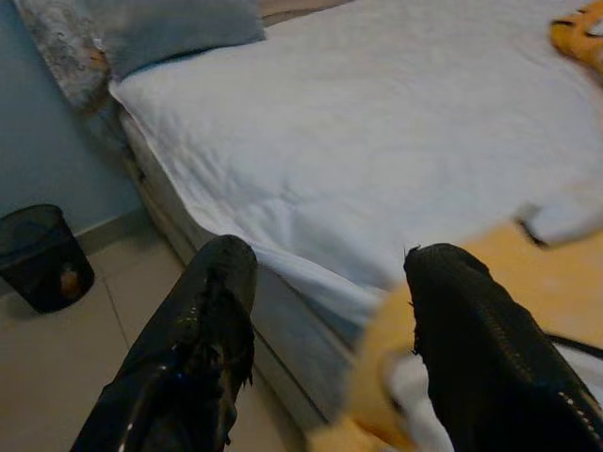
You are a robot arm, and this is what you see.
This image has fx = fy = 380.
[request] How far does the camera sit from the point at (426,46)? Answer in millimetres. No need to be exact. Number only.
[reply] 767
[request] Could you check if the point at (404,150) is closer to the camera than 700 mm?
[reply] Yes
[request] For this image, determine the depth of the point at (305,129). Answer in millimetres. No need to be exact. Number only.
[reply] 551
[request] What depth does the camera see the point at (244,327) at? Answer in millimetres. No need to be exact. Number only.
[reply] 82
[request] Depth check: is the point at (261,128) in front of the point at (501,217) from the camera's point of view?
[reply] No
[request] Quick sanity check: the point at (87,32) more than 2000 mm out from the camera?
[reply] No
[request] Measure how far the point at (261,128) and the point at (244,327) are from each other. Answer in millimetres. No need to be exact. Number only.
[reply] 531
